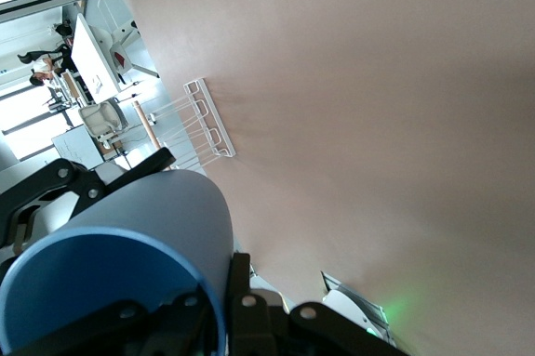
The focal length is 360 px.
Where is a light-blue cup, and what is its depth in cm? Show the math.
Location: (155, 240)
Opposite edges: (18, 258), (228, 268)
Apparent size = √((228 − 18)² + (268 − 258)²) = 210 px
Actual size ≈ 7.2 cm
Distance from the camera = focal length × actual size / apparent size = 360 × 7.2 / 210 = 12.3 cm
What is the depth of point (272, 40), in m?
0.610
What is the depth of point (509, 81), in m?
0.331
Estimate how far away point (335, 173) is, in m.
0.642
